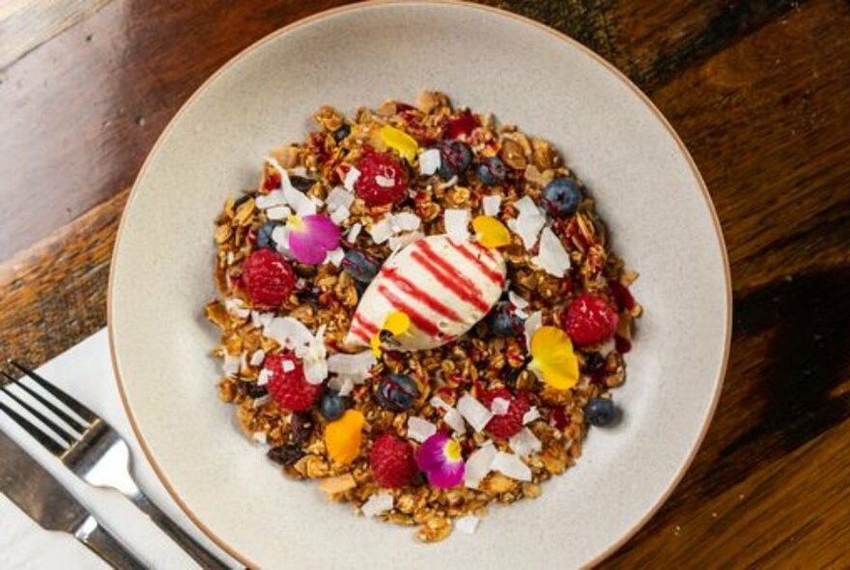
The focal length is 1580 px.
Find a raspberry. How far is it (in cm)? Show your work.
Pixel: (290, 383)
Edges: (269, 355), (309, 408)
Size in pixels = sqrt((309 - 269)^2 + (408 - 355)^2) = 66 px
True size: about 2.5 cm
Distance = focal length * true size / size in pixels = 1580 * 2.5 / 66 = 59.8 cm
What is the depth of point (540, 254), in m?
0.601
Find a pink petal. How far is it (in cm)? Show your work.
Pixel: (314, 239)
Edges: (293, 256), (332, 222)
Size in pixels = sqrt((332 - 293)^2 + (256 - 222)^2) = 52 px
True size: about 2.0 cm
Distance = focal length * true size / size in pixels = 1580 * 2.0 / 52 = 60.8 cm
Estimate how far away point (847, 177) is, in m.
0.642
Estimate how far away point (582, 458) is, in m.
0.618
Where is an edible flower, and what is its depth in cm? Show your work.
Pixel: (553, 357)
Edges: (541, 327), (566, 388)
Size in pixels = sqrt((566 - 541)^2 + (388 - 327)^2) = 66 px
True size: about 2.5 cm
Distance = focal length * true size / size in pixels = 1580 * 2.5 / 66 = 59.8 cm
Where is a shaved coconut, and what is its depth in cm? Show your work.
Pixel: (552, 254)
Edges: (544, 228), (558, 276)
Size in pixels = sqrt((558 - 544)^2 + (276 - 228)^2) = 50 px
True size: about 1.9 cm
Distance = focal length * true size / size in pixels = 1580 * 1.9 / 50 = 60.0 cm
